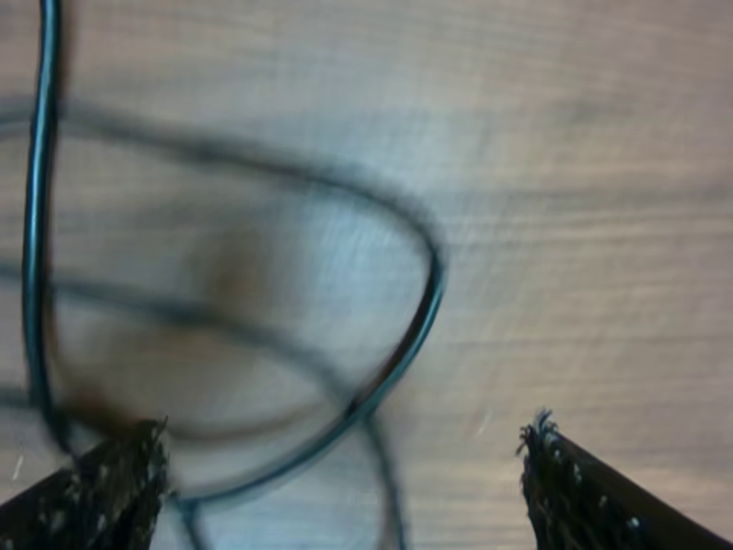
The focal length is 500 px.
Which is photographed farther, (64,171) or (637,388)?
(637,388)

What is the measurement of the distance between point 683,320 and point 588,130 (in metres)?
0.07

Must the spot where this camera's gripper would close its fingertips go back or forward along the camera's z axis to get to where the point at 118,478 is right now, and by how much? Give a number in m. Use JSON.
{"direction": "back", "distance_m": 0.019}

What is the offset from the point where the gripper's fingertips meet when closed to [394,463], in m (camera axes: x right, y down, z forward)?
(0.012, 0.025, 0.059)

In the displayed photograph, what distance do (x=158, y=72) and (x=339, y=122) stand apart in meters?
0.05

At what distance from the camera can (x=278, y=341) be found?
14.7 cm

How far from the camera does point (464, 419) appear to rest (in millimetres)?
159

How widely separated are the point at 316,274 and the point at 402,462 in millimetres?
64

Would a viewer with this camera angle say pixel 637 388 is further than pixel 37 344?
Yes

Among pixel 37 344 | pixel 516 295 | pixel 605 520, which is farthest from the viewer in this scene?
pixel 516 295

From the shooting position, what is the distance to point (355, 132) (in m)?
0.15

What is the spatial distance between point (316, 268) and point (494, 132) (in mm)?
72

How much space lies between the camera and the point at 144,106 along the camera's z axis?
5.47 inches

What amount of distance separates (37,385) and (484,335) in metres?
0.13

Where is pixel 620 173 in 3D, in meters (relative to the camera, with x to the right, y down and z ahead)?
(0.086, -0.034, 0.170)

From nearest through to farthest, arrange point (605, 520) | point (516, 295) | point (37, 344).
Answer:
1. point (605, 520)
2. point (37, 344)
3. point (516, 295)

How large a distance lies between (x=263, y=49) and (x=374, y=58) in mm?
34

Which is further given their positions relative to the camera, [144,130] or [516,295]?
[516,295]

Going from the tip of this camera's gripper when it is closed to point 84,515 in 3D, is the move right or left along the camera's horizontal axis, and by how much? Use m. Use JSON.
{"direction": "left", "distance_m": 0.036}

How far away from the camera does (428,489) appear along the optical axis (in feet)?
0.51

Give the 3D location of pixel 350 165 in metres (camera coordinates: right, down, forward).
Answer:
(-0.005, -0.033, 0.151)

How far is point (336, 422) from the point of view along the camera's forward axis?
0.15m

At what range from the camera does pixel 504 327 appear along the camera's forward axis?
16.2cm

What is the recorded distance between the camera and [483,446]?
16.0cm

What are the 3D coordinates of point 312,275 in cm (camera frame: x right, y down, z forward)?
(-1.6, 0.0, 14.9)

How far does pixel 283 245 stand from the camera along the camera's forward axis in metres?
0.15

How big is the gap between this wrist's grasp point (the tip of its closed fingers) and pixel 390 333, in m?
0.06
